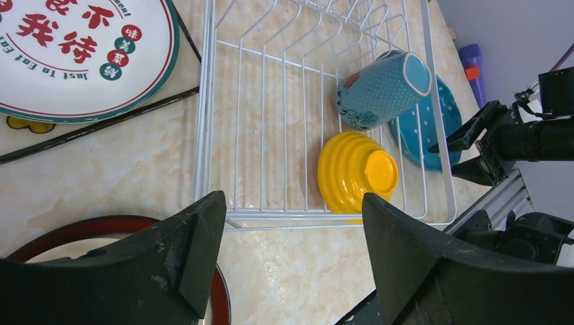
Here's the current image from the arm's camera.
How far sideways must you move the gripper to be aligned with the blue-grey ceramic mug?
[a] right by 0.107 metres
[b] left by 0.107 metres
[a]

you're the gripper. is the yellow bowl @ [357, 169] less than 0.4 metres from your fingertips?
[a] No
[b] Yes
[b]

